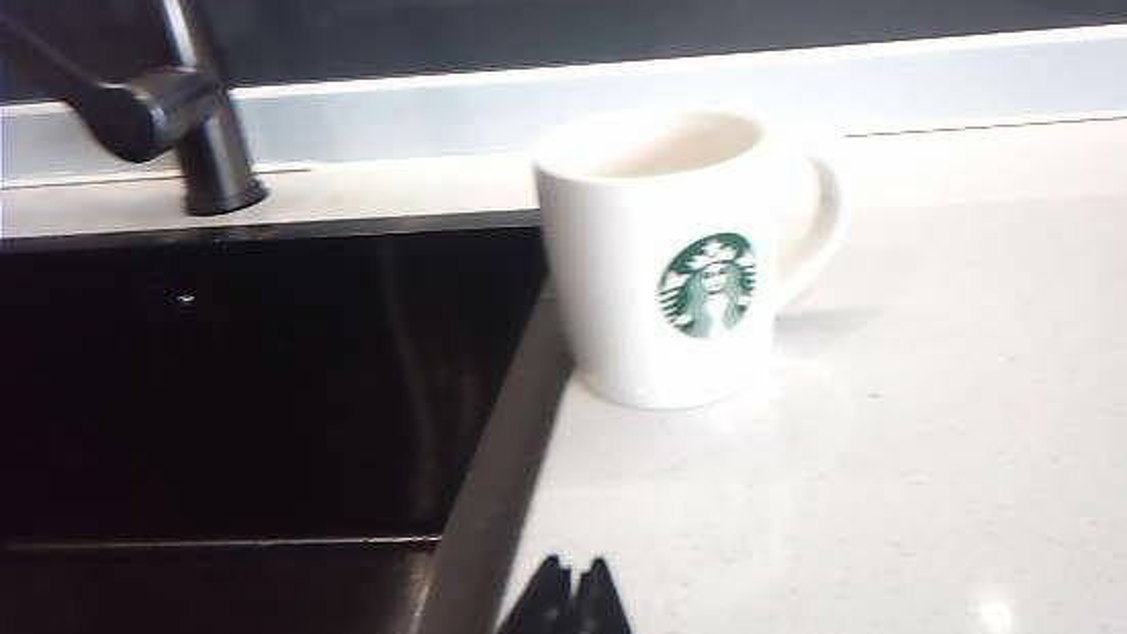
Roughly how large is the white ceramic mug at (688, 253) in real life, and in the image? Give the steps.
Physical size ~ 11.5 cm
Edges: (552, 274), (841, 231)
Size in pixels = sqrt((841 - 552)**2 + (274 - 231)**2) = 292 px
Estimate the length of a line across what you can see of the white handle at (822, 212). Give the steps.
Physical size ~ 5.0 cm
Edges: (804, 290), (833, 166)
Size in pixels = sqrt((833 - 804)**2 + (290 - 166)**2) = 127 px
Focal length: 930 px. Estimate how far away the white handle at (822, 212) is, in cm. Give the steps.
Depth = focal length * physical size / size in pixels = 930 * 5.0 / 127 = 36.6 cm
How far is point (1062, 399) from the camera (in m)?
0.31
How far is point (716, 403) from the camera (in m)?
0.33
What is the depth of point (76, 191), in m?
0.62
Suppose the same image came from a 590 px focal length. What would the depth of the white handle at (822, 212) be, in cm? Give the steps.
Depth = focal length * physical size / size in pixels = 590 * 5.0 / 127 = 23.2 cm
